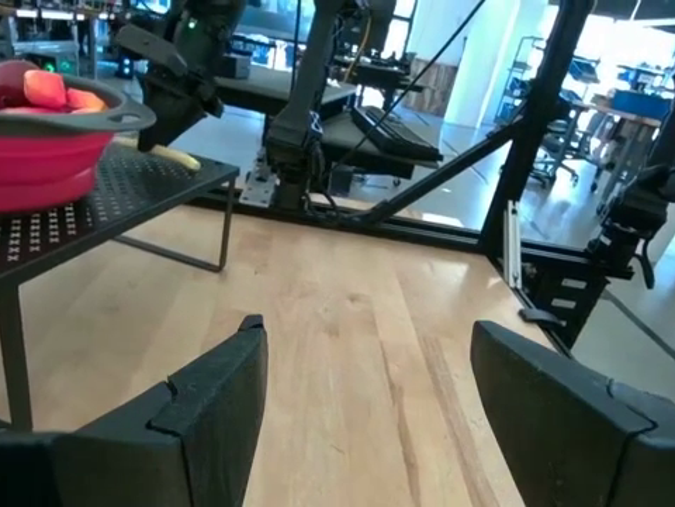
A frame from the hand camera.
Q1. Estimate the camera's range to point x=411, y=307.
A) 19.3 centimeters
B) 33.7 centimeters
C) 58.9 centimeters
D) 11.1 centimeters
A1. C)

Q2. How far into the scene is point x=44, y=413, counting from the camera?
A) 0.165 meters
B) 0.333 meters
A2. B)

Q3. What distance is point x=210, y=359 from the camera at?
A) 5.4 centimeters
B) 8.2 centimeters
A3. B)

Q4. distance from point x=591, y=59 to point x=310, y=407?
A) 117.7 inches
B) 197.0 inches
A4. B)

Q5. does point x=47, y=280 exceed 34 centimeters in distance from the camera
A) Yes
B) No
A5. A)

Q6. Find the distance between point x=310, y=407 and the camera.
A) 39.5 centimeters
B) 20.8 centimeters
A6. A)

